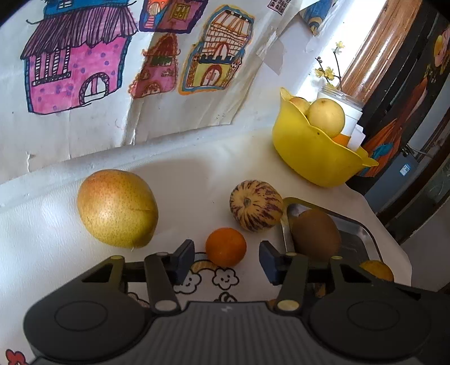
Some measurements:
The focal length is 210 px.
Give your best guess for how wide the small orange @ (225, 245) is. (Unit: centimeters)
3.3
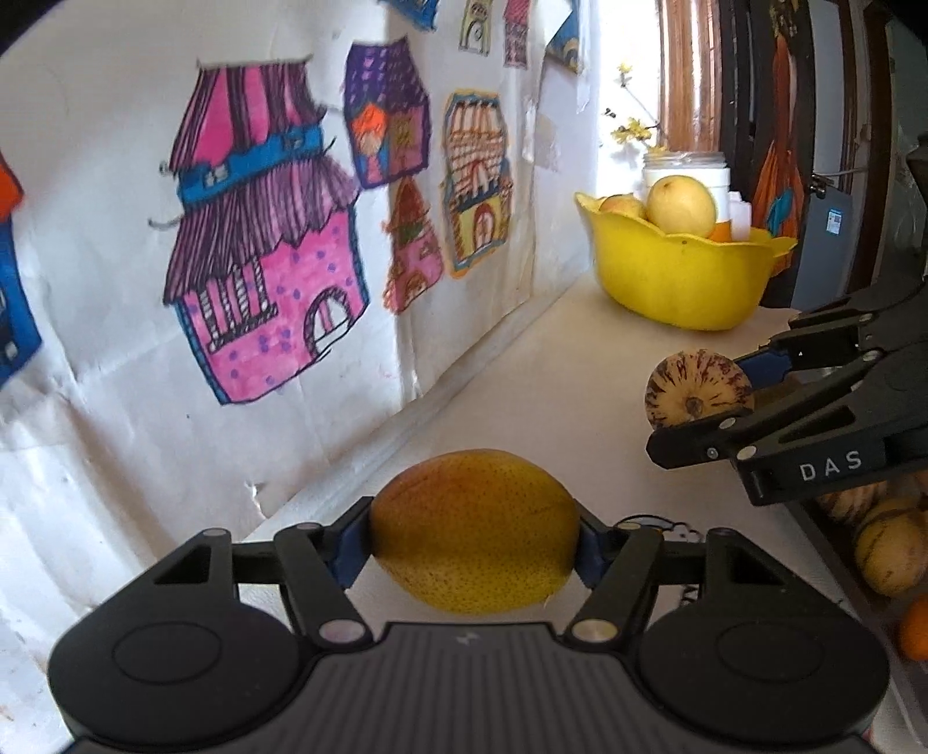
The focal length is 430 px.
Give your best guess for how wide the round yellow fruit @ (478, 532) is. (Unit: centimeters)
5.9
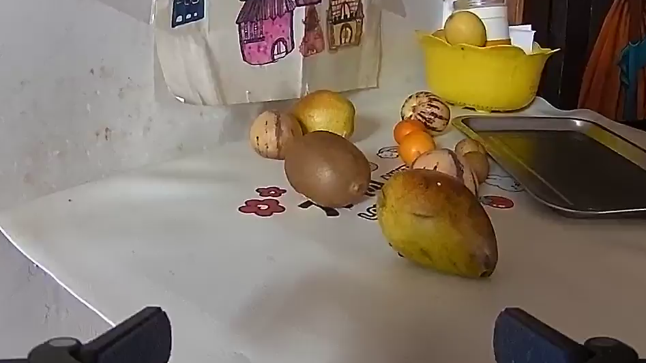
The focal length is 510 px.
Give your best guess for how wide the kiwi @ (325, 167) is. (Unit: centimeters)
6.2
